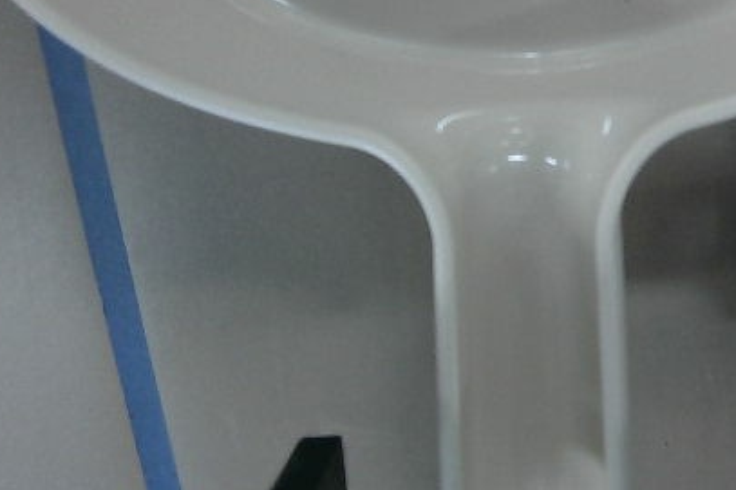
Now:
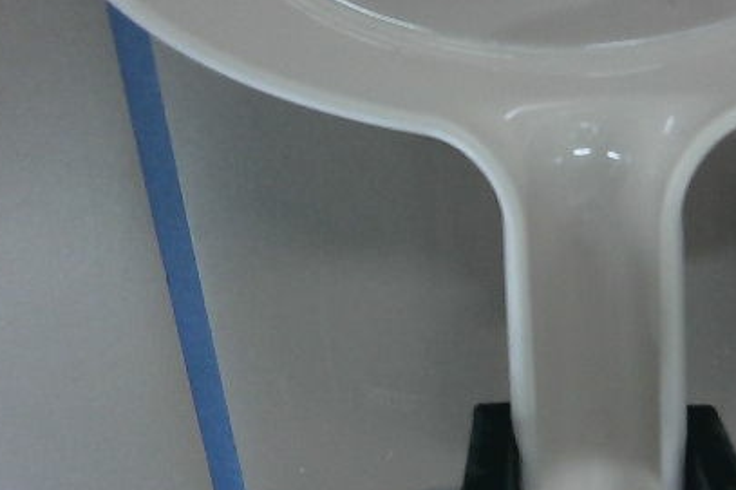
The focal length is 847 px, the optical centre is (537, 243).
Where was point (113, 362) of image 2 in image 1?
[46, 397]
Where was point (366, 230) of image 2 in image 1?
[318, 251]
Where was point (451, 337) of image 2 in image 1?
[412, 366]
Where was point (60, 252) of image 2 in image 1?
out of view
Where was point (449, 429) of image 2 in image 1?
[412, 465]
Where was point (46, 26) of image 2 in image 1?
out of view
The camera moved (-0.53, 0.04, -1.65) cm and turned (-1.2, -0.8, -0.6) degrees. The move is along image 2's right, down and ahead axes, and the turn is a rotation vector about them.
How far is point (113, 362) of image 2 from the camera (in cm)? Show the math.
Match in image 1: (46, 397)
Lens distortion: small
Without the rotation = (46, 397) rotated by (1.2, 0.8, 0.6) degrees = (62, 373)
Disparity in x = 62 − 113 = -51 px
Pixels from centre = 62 − 537 = -475 px
Depth = (focal length × move right − pixels from centre × move ahead) ÷ disparity = (847 × (-0.53) − (-475) × (-1.65)) ÷ (-51) = (-448.91 − 783.75) ÷ (-51) = -1232.66 ÷ (-51) = 24.2 cm
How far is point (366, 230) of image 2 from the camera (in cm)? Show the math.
Match in image 1: (318, 251)
Lens distortion: small
Without the rotation = (318, 251) rotated by (1.2, 0.8, 0.6) degrees = (331, 231)
Disparity in x = 331 − 366 = -35 px
Pixels from centre = 331 − 537 = -206 px
Depth = (focal length × move right − pixels from centre × move ahead) ÷ disparity = (847 × (-0.53) − (-206) × (-1.65)) ÷ (-35) = (-448.91 − 339.9) ÷ (-35) = -788.81 ÷ (-35) = 22.5 cm
